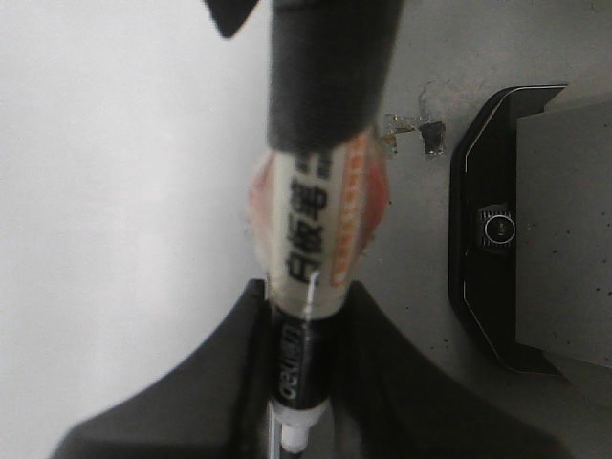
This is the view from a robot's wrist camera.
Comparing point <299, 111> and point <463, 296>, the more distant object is point <463, 296>.
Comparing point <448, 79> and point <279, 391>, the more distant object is point <448, 79>.
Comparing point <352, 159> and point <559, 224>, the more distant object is point <559, 224>.
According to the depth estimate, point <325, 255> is 93 mm from the camera.
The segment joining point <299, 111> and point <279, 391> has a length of 69 mm.
